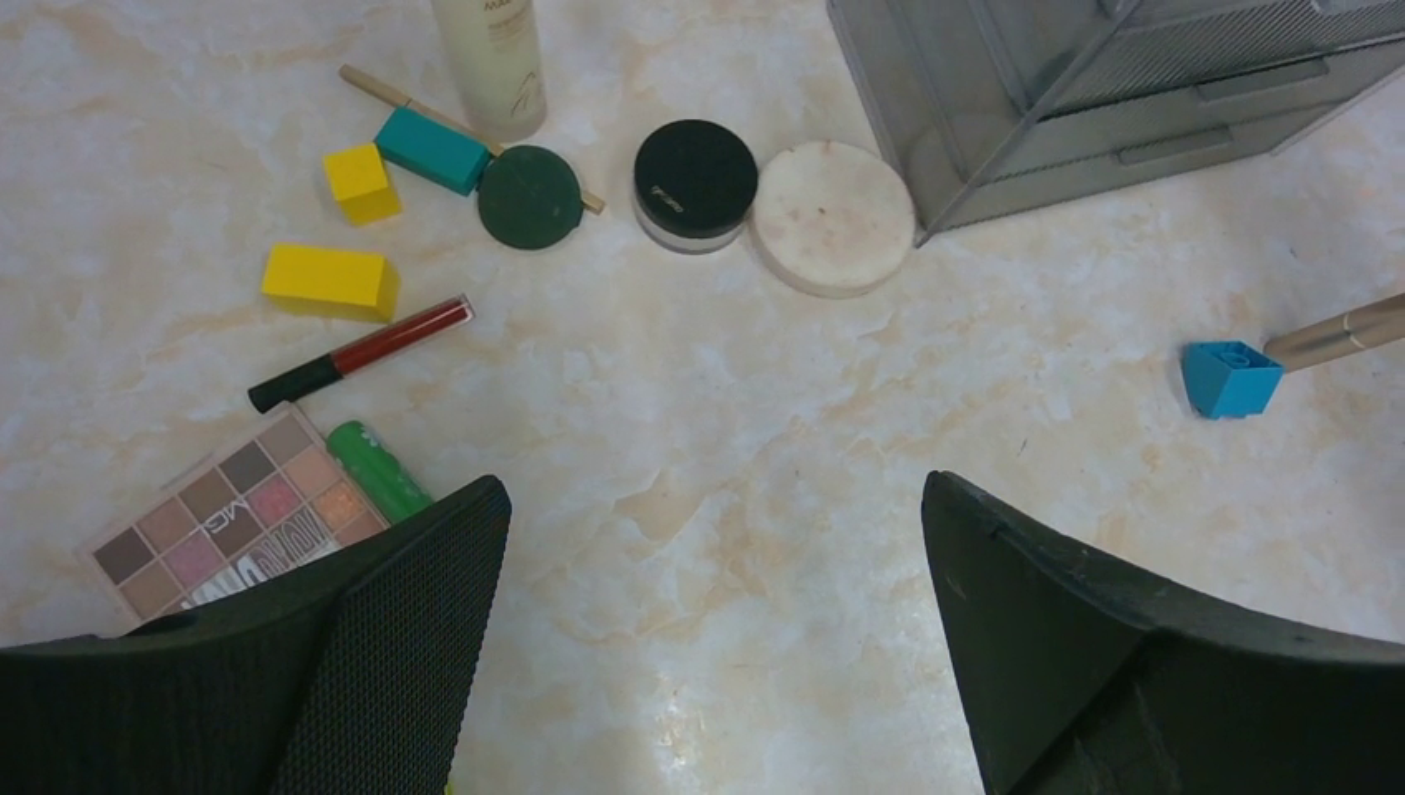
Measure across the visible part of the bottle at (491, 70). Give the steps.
True span ≈ 4.1 cm
Edge pixels: (453, 79), (540, 61)
Span in the image = √((540 - 453)² + (79 - 61)²) = 89 px
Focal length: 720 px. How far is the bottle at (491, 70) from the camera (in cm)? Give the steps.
Distance = focal length · true span / span in the image = 720 · 4.1 / 89 = 33.2 cm
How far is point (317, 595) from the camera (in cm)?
8.4
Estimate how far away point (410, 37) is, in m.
0.38
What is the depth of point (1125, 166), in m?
0.37
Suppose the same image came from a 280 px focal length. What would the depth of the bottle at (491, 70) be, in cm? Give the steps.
Distance = focal length · true span / span in the image = 280 · 4.1 / 89 = 12.9 cm
